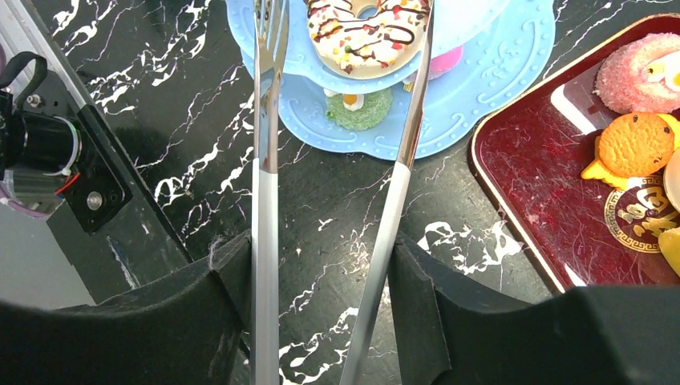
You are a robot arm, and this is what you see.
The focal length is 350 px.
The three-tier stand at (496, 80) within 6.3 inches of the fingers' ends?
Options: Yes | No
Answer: No
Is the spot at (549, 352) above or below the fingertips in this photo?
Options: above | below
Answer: below
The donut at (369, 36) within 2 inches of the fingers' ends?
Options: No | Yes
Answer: No
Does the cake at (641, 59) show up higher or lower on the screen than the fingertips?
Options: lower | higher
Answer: higher
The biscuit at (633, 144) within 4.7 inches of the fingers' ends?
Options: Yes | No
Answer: No
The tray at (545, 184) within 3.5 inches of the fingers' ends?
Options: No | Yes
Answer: No
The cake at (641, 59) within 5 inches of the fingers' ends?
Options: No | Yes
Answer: No
